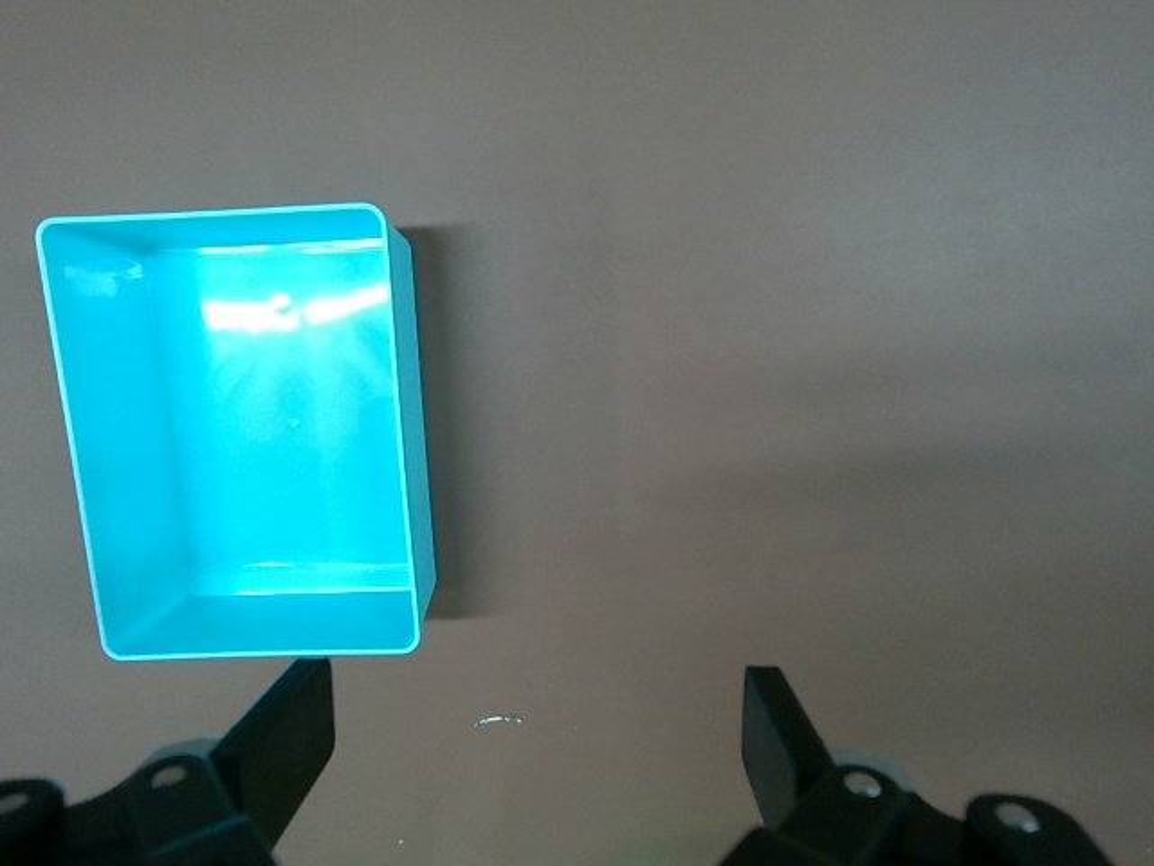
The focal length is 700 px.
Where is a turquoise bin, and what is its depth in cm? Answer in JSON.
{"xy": [238, 368], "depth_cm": 58.2}
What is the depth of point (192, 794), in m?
0.100
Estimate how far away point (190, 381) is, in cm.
58.4
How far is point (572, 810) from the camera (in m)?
0.647
